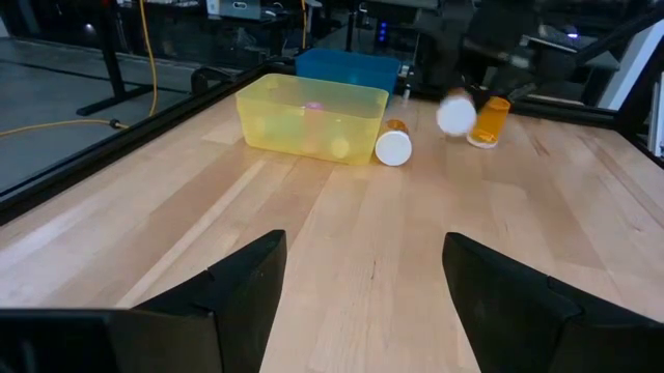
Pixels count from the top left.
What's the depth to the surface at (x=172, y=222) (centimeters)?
It's about 32.5 cm away.

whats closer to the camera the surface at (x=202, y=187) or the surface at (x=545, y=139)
The surface at (x=202, y=187) is nearer.

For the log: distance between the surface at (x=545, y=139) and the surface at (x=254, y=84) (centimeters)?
It's about 51.1 cm.

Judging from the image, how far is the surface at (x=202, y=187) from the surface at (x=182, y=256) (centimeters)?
Close to 11.0 cm.

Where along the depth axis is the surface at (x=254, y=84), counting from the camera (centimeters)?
Somewhere near 49.6 cm.

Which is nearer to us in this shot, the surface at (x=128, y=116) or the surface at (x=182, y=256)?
The closer one is the surface at (x=182, y=256).

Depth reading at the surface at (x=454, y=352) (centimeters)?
It's 23.6 cm away.

